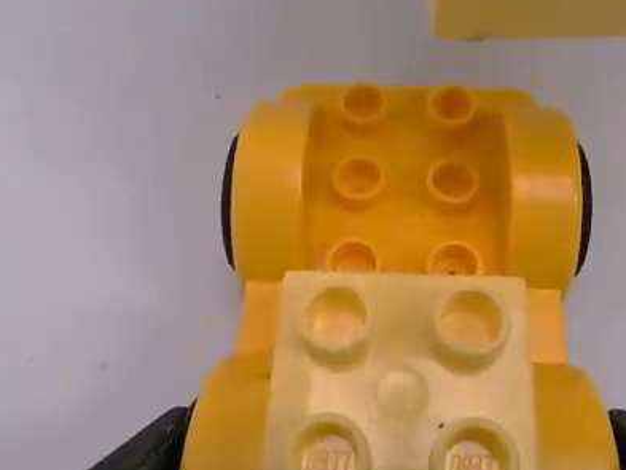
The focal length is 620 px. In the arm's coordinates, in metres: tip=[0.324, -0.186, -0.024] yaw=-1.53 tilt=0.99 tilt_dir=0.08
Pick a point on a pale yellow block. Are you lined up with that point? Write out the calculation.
Pale yellow block: at (402, 379)
Spot straight below the gripper: (394, 445)
Error right in the picture: about 0.003 m
Error up in the picture: about 0.003 m
Picture right, in the arm's axes = (cos(yaw), sin(yaw)) = (cos(-1.53), sin(-1.53)) = (0.041, -0.999)
Picture up, in the arm's axes = (-sin(yaw), cos(yaw)) = (0.999, 0.041)
Move = error right * picture right + error up * picture up = 0.003 * (0.041, -0.999) + 0.003 * (0.999, 0.041) = (0.003, -0.003) m
New position = tip + move = (0.324, -0.186) + (0.003, -0.003) = (0.327, -0.189) m
Distance to move = sqrt(0.003^2 + (-0.003)^2) = 0.004 m
Lined up (within 0.02 m)? 0.004 < 0.02, so yes
